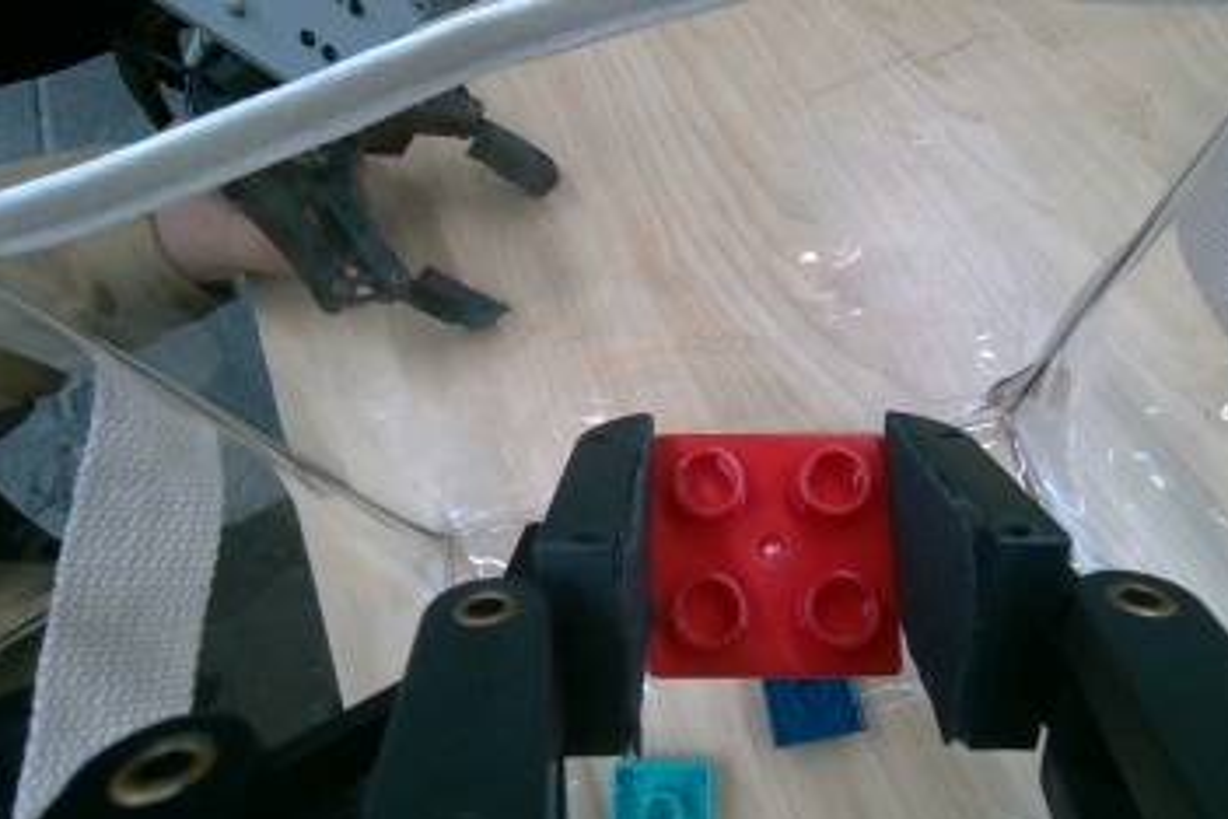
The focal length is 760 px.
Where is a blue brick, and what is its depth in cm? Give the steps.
Location: (816, 708)
Endpoints: (767, 714), (865, 714)
Size in pixels = 865 − 767 = 98 px
True size ≈ 3.3 cm
Distance from the camera = focal length × true size / size in pixels = 760 × 3.3 / 98 = 25.6 cm
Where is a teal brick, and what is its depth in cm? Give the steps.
Location: (662, 799)
Endpoints: (610, 798), (711, 798)
Size in pixels = 711 − 610 = 101 px
True size ≈ 3.3 cm
Distance from the camera = focal length × true size / size in pixels = 760 × 3.3 / 101 = 24.8 cm
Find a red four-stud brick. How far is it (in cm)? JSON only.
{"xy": [771, 558], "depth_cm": 9.9}
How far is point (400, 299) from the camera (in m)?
0.309
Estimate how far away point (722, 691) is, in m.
0.274
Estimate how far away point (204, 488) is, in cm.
15.6
